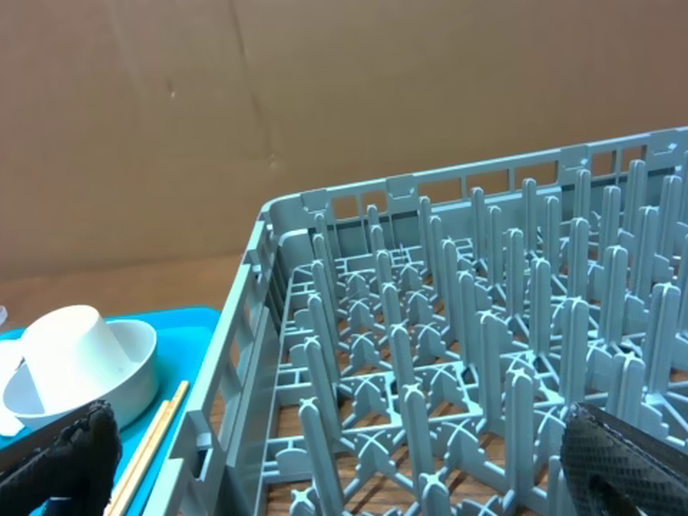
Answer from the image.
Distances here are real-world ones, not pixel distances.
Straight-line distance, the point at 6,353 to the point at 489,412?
Approximately 47.2 centimeters
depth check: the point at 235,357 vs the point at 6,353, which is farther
The point at 6,353
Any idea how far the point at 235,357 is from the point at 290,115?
Approximately 34.5 centimeters
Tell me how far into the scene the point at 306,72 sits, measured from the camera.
Approximately 55.1 centimeters
